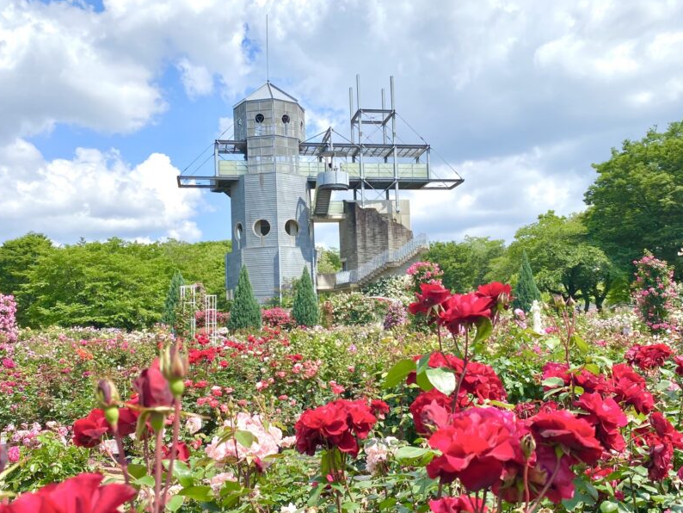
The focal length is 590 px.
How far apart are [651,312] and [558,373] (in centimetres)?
1354

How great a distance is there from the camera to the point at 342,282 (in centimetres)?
2905

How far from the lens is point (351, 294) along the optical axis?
75.2 feet

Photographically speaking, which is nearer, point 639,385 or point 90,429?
point 90,429

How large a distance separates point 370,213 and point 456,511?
28.1 meters

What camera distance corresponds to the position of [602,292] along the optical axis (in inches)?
1302

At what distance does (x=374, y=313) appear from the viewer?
21.1m

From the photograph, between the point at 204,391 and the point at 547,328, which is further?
the point at 547,328

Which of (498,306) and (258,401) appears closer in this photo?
(498,306)

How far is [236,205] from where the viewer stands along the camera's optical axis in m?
28.2

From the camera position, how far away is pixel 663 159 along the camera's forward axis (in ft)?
92.9

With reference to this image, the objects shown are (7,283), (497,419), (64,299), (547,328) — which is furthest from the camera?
(7,283)

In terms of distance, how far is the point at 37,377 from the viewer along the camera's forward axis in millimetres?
7021

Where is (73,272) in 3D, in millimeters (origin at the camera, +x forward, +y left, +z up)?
(28838, 12778, -762)

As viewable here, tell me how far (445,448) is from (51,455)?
138 inches

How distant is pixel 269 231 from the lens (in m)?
27.2

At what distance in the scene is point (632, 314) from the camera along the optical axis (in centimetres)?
1426

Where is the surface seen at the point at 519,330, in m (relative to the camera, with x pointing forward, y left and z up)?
(6.38, -1.94, -0.81)

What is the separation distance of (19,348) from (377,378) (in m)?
6.70

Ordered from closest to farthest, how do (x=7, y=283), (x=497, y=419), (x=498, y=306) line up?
(x=497, y=419) → (x=498, y=306) → (x=7, y=283)

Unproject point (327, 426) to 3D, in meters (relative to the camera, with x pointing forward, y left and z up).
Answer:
(1.67, 0.04, -0.48)

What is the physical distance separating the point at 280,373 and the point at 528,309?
17948mm

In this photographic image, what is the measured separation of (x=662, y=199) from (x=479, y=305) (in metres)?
29.3
